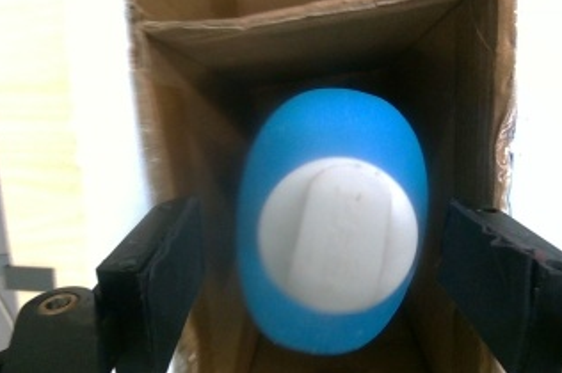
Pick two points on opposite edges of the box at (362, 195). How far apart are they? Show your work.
Actual size ~ 8.4 cm
Edges: (159, 195), (502, 195)
Size in the image = 502 - 159 = 343 px
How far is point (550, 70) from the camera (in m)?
0.25
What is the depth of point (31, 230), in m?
0.32
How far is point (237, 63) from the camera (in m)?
0.16
